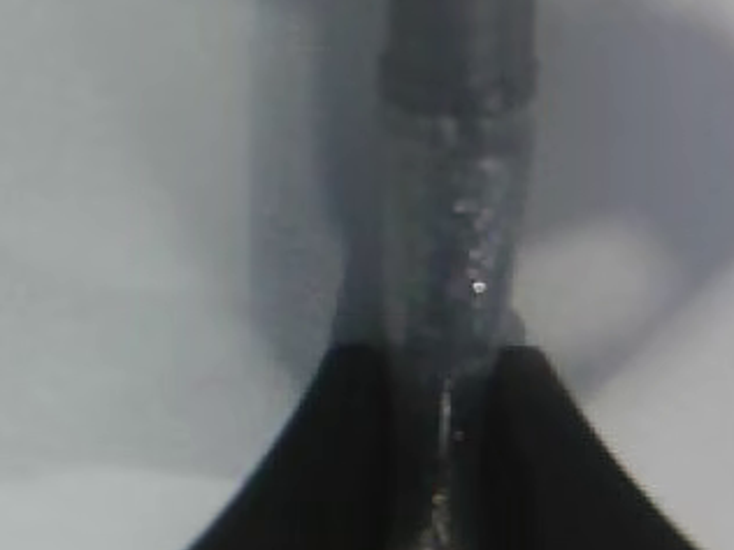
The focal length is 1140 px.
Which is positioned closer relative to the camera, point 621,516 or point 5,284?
point 621,516

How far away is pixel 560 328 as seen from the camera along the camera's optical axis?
0.121 m

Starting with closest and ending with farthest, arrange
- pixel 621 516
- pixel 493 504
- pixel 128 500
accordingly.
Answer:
pixel 621 516 → pixel 493 504 → pixel 128 500

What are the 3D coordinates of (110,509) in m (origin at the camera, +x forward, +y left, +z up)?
(0.129, 0.027, -0.025)

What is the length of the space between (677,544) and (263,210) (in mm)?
50

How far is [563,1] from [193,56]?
3.5 centimetres

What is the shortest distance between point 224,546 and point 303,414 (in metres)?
0.021

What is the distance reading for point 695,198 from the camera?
0.376ft

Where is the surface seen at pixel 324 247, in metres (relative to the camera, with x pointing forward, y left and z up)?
(0.114, 0.004, 0.003)

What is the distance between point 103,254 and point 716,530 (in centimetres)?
7.6

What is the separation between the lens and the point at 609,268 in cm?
11.8

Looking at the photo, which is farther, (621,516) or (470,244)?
(470,244)

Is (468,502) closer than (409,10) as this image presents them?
No

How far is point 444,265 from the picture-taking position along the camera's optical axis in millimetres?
108

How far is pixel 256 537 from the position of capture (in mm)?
85

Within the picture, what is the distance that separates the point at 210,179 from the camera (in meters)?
0.110

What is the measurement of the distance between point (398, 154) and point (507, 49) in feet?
0.045

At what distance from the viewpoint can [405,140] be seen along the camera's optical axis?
0.103 meters

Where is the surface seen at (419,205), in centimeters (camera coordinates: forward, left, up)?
(10.6, -0.5, 0.6)

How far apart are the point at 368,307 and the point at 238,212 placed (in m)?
0.017

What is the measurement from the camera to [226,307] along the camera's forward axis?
117mm

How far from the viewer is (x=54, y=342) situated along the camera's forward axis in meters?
0.118

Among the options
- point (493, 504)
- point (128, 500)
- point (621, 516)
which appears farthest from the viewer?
point (128, 500)
